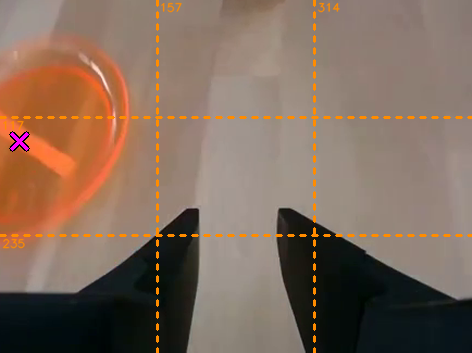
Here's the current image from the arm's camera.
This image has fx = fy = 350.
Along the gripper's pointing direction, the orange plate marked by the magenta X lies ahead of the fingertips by 14.9cm.
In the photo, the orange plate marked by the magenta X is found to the left of the gripper.
